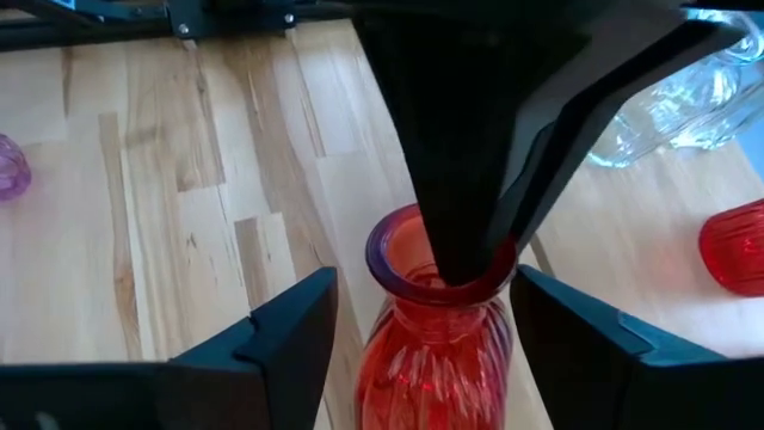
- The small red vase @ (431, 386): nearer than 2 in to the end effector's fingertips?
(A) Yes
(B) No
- A
